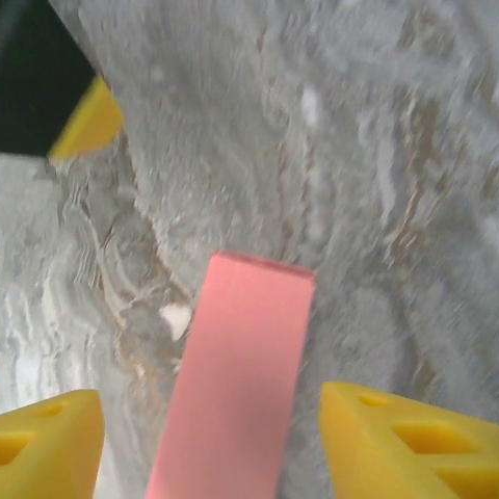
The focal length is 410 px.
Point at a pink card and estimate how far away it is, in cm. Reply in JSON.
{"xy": [220, 447], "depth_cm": 13.4}
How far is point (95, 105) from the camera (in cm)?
14.7
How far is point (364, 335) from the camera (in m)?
0.25
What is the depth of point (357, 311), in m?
0.25
